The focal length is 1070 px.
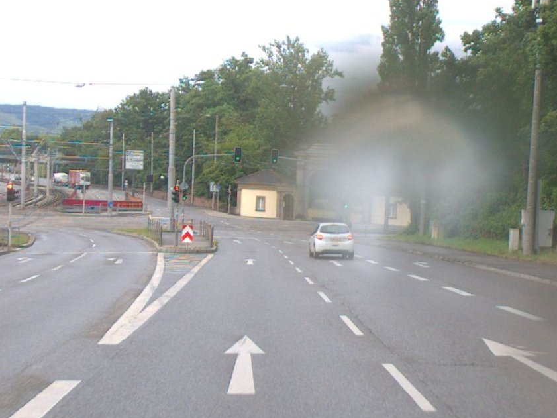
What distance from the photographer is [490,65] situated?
177ft

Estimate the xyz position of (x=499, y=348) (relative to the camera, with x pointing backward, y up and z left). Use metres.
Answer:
(-12.67, -1.58, -2.63)

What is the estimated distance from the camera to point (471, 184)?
241 feet

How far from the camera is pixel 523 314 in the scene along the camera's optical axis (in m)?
17.0

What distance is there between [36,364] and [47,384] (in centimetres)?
150

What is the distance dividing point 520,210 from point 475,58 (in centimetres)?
1016

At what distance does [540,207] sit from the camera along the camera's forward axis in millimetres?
42891

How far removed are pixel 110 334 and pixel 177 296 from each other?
251 inches

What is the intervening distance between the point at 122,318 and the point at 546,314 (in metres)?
6.65

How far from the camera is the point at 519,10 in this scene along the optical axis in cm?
5148

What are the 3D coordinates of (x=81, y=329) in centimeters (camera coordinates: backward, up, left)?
(-1454, -156, 267)

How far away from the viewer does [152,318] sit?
53.7ft

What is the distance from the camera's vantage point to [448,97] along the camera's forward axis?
58.4 metres

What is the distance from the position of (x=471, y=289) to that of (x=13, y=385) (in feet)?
48.5

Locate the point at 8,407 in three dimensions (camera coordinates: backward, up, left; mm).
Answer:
(-8587, -1513, 2167)

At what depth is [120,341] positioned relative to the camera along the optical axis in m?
13.0

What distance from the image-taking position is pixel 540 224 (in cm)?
4322
